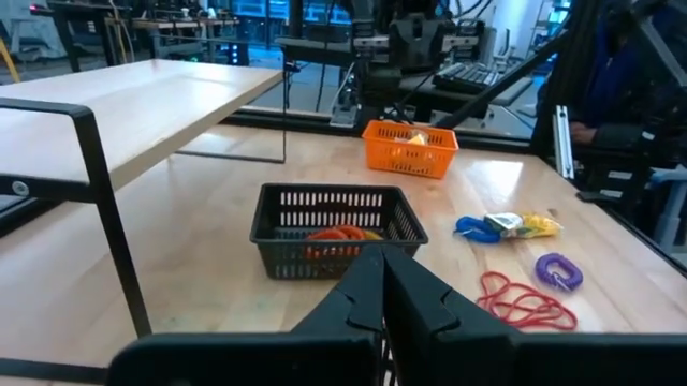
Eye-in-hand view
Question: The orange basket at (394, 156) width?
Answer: about 14 centimetres

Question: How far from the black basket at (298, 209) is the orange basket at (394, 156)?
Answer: about 23 centimetres

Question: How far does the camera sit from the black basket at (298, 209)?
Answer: about 40 centimetres

